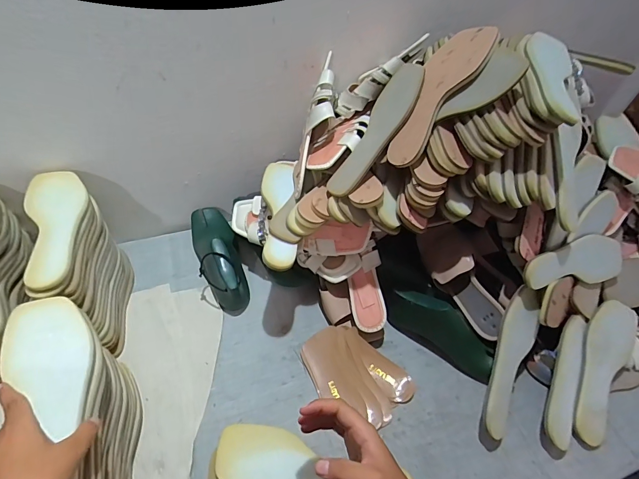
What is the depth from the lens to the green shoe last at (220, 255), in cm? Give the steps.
Edges: (205, 207), (233, 315)
True span across the line of sight ≈ 22.1 cm
Span in the image = √((233 - 205)² + (315 - 207)²) = 112 px
Focal length ≈ 370 px
Depth = focal length · true span / span in the image = 370 · 22.1 / 112 = 73.0 cm
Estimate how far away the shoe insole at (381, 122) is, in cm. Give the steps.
Edges: (420, 64), (337, 197)
True span across the line of sight ≈ 24.2 cm
Span in the image = √((420 - 337)² + (197 - 64)²) = 157 px
Depth = focal length · true span / span in the image = 370 · 24.2 / 157 = 57.0 cm
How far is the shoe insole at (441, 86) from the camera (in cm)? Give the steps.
Edges: (488, 26), (391, 164)
True span across the line of sight ≈ 25.1 cm
Span in the image = √((488 - 391)² + (164 - 26)²) = 169 px
Depth = focal length · true span / span in the image = 370 · 25.1 / 169 = 55.0 cm
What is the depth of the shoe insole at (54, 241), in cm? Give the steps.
Edges: (53, 171), (53, 288)
True span across the line of sight ≈ 17.4 cm
Span in the image = 288 - 171 = 117 px
Depth = focal length · true span / span in the image = 370 · 17.4 / 117 = 55.0 cm
